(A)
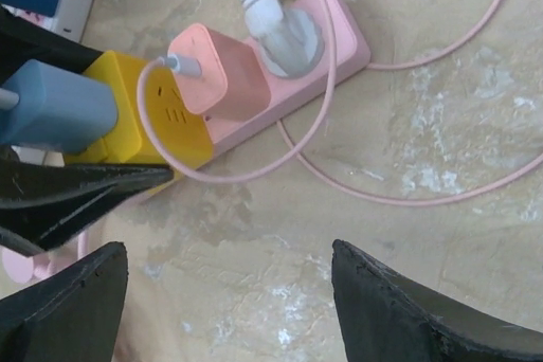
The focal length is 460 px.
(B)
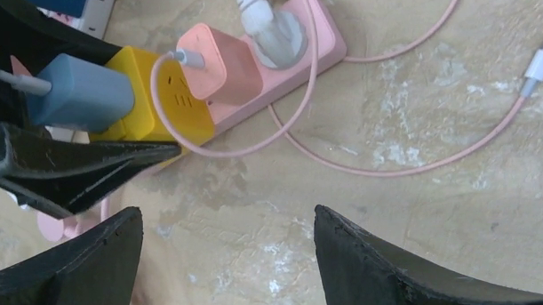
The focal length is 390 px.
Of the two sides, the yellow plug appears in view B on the left.
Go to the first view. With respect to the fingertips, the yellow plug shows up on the left side of the frame.
